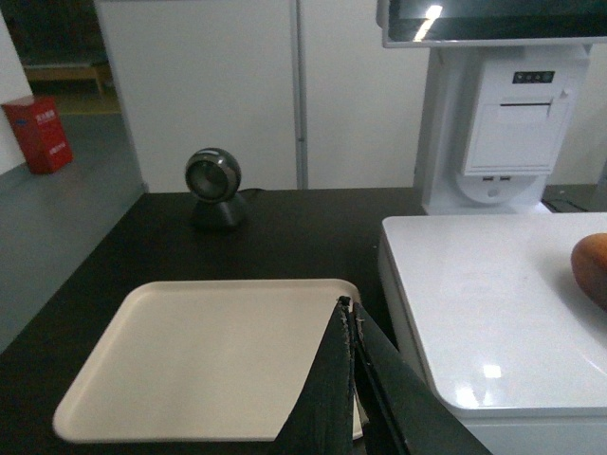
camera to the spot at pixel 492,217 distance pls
48.8 cm
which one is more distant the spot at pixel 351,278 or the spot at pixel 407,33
The spot at pixel 351,278
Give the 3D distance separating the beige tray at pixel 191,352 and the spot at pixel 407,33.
41.3 cm
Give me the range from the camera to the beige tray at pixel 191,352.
42.2 cm
